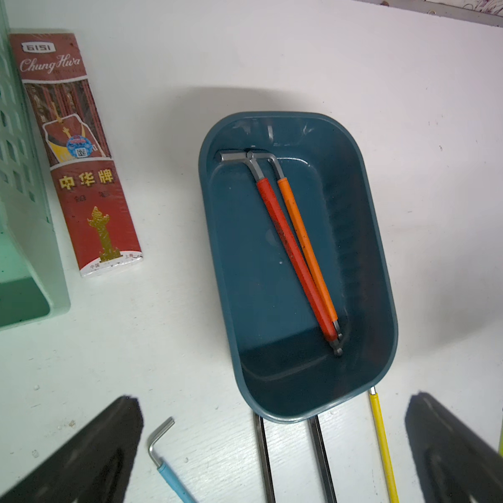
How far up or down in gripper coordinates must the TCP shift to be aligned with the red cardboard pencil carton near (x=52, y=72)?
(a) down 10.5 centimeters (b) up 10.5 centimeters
(b)
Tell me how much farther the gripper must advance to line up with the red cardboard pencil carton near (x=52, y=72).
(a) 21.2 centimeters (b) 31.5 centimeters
(a)
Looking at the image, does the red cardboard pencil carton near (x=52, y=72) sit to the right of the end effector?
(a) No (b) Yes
(a)
